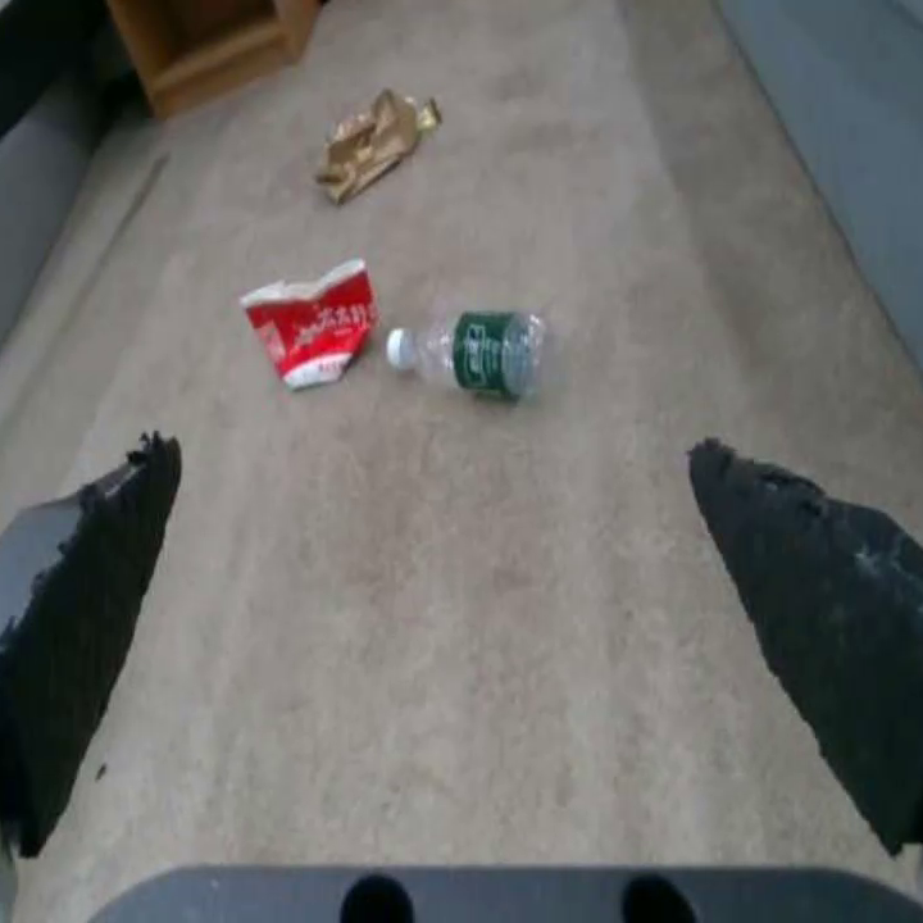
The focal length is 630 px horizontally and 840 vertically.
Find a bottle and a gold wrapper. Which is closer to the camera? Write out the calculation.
Bottle: pixel (476, 350), depth ≈ 57.7 cm
Gold wrapper: pixel (369, 142), depth ≈ 96.1 cm
Compare the depths: 57.7 < 96.1
Closer to the camera: bottle
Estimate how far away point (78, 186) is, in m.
1.483
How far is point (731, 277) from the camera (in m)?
0.593
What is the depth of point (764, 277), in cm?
57.8
